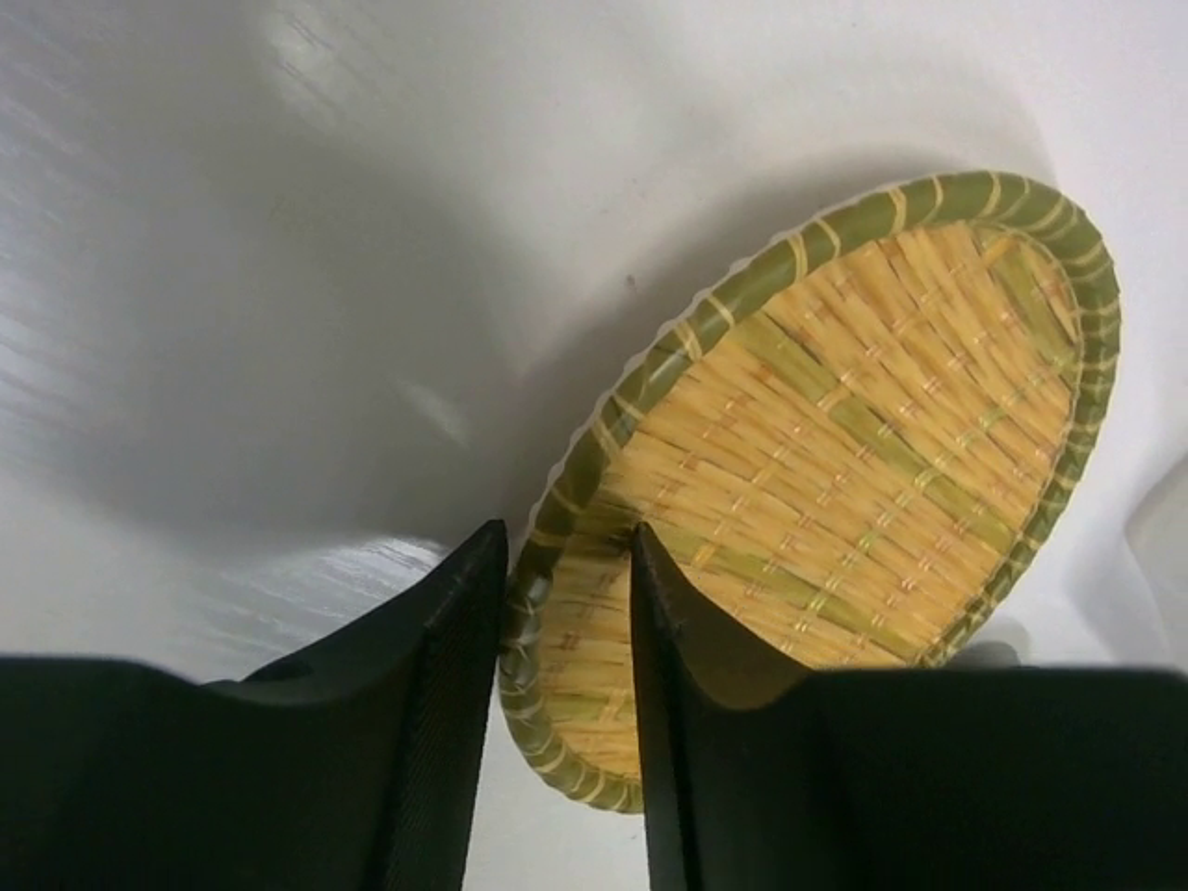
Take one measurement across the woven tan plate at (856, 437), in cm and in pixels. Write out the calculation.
Real size ≈ 17.2 cm
Opposite edges: (533, 767), (1084, 216)
Size in pixels = √((1084 - 533)² + (767 - 216)²) = 779 px
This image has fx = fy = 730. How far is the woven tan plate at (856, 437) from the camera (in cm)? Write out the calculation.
Distance from the camera = focal length × real size / size in pixels = 730 × 17.2 / 779 = 16.1 cm
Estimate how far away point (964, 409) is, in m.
0.183
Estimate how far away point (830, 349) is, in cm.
15.1
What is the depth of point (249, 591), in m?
0.133
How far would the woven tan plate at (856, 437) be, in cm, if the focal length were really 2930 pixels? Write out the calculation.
Distance from the camera = focal length × real size / size in pixels = 2930 × 17.2 / 779 = 64.7 cm
